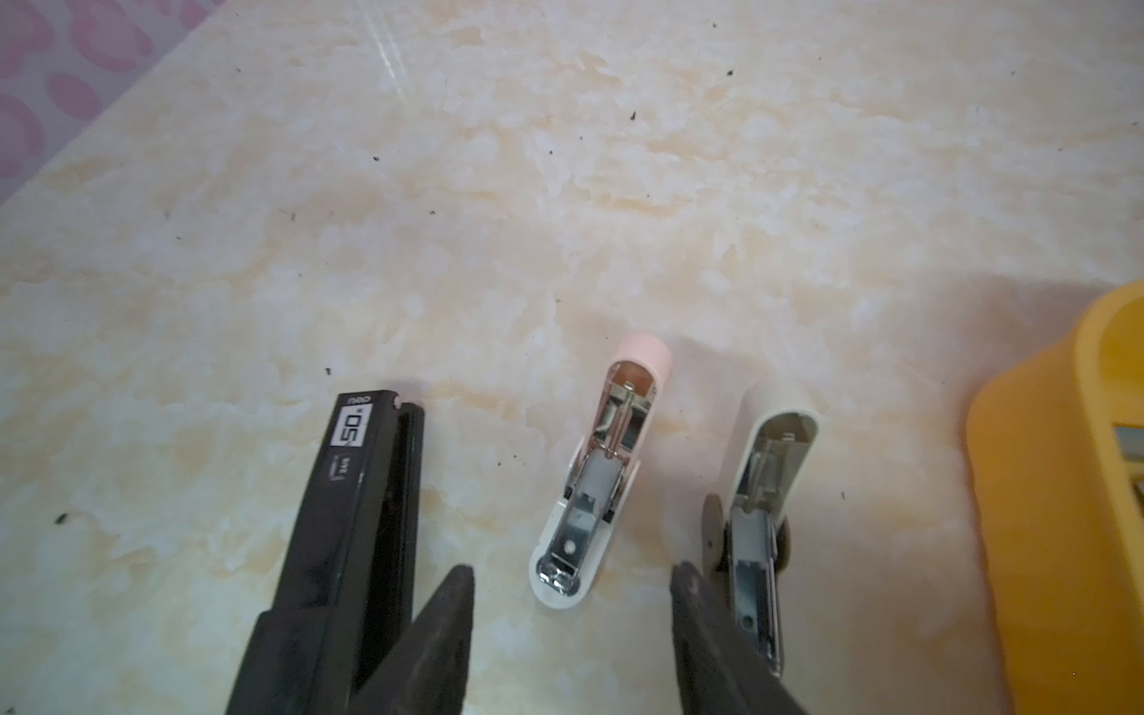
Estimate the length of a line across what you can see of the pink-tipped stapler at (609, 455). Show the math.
Actual span ≈ 11.5 cm
Opposite edges: (548, 606), (657, 338)
Span in the image = √((657 - 548)² + (606 - 338)²) = 289 px
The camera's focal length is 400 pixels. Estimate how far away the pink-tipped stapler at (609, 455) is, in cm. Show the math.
Depth = focal length · actual span / span in the image = 400 · 11.5 / 289 = 15.9 cm
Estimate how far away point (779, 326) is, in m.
0.21
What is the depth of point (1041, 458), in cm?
13.7
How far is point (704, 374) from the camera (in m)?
0.21
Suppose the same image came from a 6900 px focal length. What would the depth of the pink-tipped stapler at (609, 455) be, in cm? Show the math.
Depth = focal length · actual span / span in the image = 6900 · 11.5 / 289 = 274.6 cm
